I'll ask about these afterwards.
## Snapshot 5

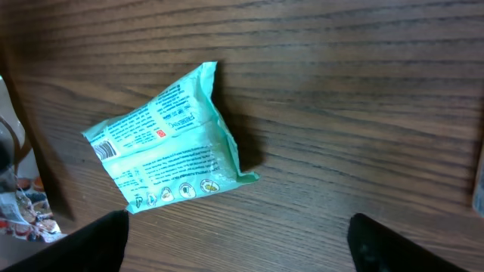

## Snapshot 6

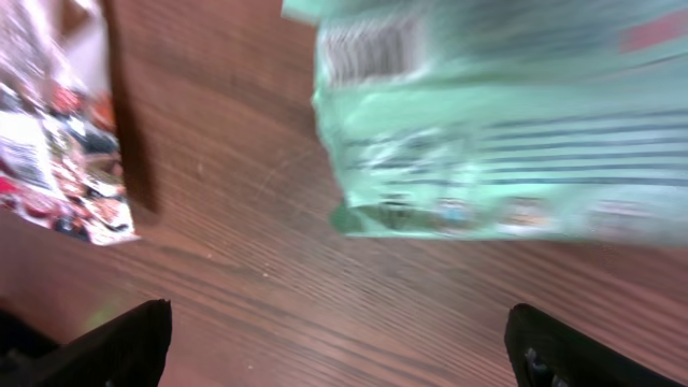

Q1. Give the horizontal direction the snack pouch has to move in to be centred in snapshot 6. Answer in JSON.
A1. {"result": "left"}

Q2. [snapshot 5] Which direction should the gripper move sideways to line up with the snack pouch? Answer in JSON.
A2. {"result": "left"}

